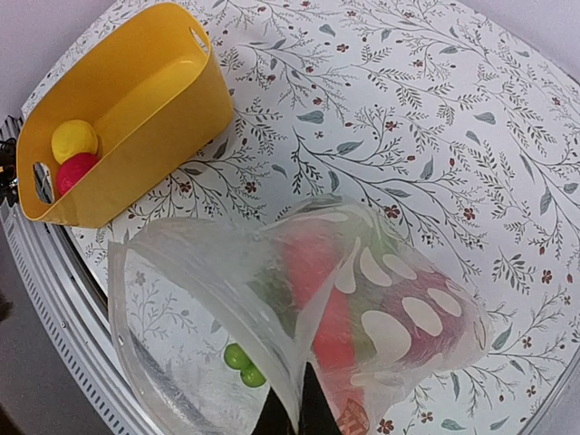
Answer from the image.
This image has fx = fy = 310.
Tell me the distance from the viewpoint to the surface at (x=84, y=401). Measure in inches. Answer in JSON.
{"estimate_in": 12.9}

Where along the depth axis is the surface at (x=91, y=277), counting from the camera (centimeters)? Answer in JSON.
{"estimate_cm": 37.4}

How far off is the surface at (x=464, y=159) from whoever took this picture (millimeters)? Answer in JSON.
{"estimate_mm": 319}

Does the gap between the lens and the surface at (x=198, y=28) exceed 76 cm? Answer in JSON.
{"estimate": false}

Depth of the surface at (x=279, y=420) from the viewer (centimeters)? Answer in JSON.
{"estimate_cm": 6.2}

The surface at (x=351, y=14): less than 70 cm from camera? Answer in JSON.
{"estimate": true}

